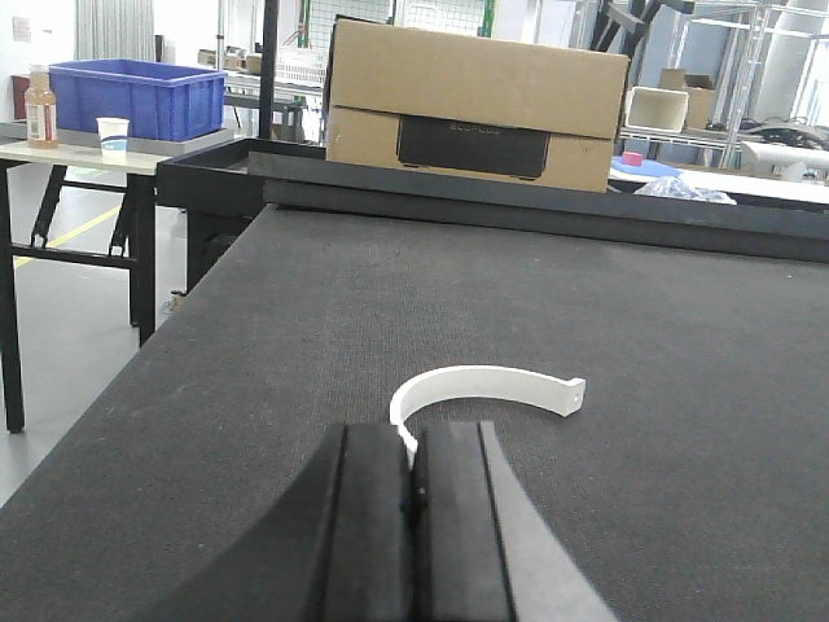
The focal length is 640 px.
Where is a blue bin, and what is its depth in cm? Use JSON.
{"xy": [171, 103], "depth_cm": 150.8}
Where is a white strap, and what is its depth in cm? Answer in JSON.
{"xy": [461, 381], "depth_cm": 48.0}
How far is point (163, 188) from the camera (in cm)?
137.1
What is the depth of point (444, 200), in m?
1.01
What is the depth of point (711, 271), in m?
0.91
